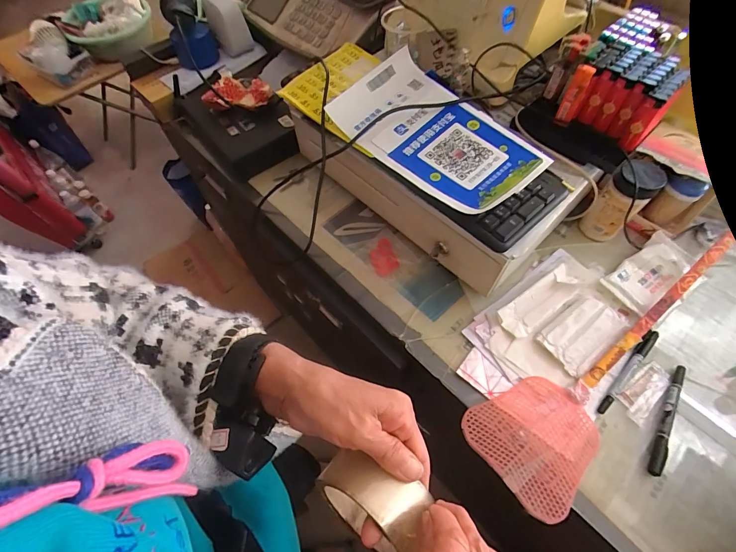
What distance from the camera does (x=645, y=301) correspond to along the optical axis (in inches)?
18.45

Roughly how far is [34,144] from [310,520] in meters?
1.881

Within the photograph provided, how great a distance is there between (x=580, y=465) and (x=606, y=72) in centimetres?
45.2

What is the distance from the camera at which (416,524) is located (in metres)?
0.236

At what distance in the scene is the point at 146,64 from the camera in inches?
28.06

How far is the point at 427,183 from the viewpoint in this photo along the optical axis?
0.424 m

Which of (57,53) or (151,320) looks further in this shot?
(57,53)

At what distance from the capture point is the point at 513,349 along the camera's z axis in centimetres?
44.9

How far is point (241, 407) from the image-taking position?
0.268 metres

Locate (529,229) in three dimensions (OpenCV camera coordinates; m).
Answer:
(0.183, -0.053, 0.400)

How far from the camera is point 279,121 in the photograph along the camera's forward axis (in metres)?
0.607

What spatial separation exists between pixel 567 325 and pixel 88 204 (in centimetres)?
179.4

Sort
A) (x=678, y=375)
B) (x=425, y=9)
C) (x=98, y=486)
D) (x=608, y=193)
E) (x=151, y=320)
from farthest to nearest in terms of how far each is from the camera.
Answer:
(x=425, y=9) > (x=608, y=193) > (x=678, y=375) > (x=151, y=320) > (x=98, y=486)

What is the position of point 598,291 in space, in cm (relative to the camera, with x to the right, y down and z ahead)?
(31.7, 2.1, 48.8)

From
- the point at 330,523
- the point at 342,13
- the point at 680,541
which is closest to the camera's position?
the point at 680,541

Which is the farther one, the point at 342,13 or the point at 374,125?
the point at 342,13

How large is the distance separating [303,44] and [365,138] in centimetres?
30.8

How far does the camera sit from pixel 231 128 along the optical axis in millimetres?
598

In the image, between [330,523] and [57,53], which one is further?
[57,53]

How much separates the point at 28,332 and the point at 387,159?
38.2cm

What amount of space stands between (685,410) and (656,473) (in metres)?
0.092

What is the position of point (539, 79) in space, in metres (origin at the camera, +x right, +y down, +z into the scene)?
(0.252, -0.287, 0.520)

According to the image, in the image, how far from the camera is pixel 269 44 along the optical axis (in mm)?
714
